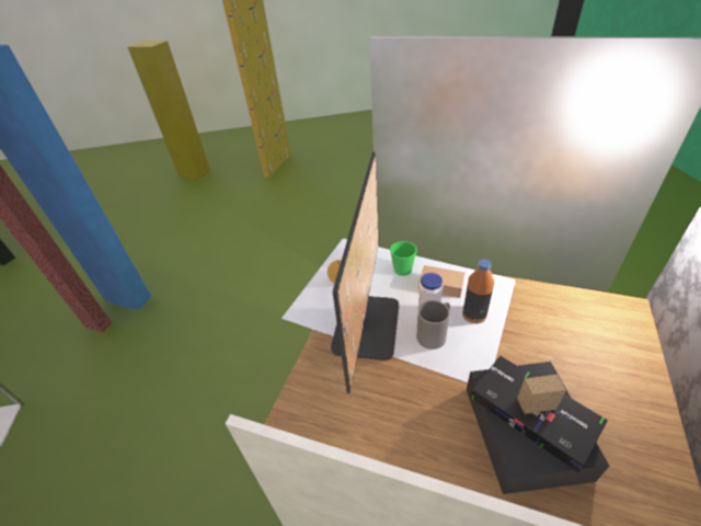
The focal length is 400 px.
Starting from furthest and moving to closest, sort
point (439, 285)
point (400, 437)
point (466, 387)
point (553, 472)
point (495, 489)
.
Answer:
point (439, 285) → point (466, 387) → point (400, 437) → point (495, 489) → point (553, 472)

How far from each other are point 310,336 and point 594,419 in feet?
2.235

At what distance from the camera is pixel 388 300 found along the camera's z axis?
118.2 cm

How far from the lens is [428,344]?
3.423ft

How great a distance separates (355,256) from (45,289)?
7.396ft

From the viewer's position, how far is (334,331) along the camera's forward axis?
1.111 m

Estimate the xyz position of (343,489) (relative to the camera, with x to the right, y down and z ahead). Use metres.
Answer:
(-0.014, 0.458, 0.812)

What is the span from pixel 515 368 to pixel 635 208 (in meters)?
0.811

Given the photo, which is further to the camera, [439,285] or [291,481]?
[439,285]

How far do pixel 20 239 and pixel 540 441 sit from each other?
6.457 feet

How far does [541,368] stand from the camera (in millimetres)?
902

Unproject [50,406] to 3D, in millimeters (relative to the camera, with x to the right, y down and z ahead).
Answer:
(-1271, 606, 1700)

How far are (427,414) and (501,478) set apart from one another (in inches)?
7.64

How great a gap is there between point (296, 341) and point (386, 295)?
0.792 m

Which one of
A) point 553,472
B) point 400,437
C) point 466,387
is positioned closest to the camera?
point 553,472

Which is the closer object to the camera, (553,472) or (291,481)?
(553,472)

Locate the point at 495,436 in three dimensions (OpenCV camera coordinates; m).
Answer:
(0.288, 0.344, 0.795)

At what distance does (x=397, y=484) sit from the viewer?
70.4 cm

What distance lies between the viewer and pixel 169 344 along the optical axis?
1.905m

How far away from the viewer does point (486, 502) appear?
653 mm

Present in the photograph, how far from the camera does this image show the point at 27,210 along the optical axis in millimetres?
1569

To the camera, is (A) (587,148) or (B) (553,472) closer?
(B) (553,472)

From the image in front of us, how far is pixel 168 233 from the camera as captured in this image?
8.519 feet
